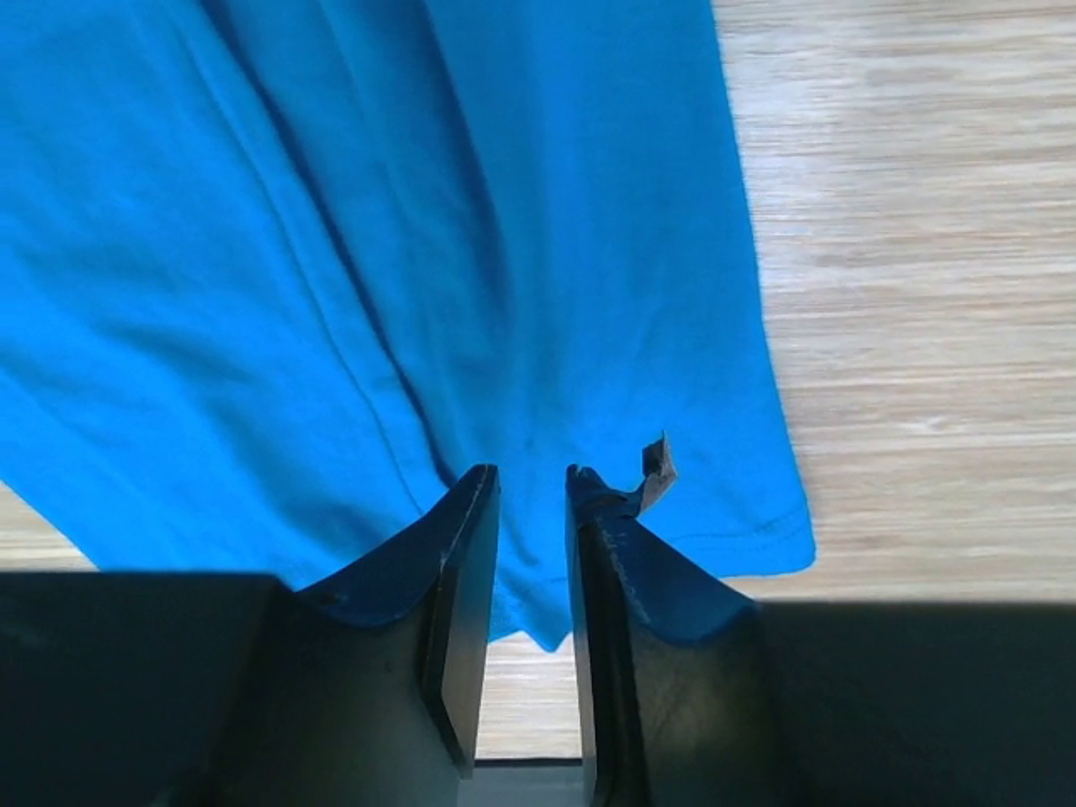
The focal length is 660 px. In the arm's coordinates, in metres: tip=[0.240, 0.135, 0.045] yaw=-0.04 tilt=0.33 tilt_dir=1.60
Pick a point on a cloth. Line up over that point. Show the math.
Cloth: at (338, 253)
Where the gripper would land: (533, 407)
Gap right in the picture: about -0.046 m
Gap up in the picture: about 0.043 m
Picture right, in the arm's axes = (cos(yaw), sin(yaw)) = (cos(-0.04), sin(-0.04)) = (0.999, -0.040)
Picture up, in the arm's axes = (-sin(yaw), cos(yaw)) = (0.040, 0.999)
Move = gap right * picture right + gap up * picture up = -0.046 * (0.999, -0.040) + 0.043 * (0.040, 0.999) = (-0.044, 0.045) m
Goal = tip + move = (0.240, 0.135) + (-0.044, 0.045) = (0.196, 0.180) m
Distance to move = sqrt((-0.044)^2 + 0.045^2) = 0.063 m
Lined up before the move (within 0.02 m)? 0.063 >= 0.02, so no
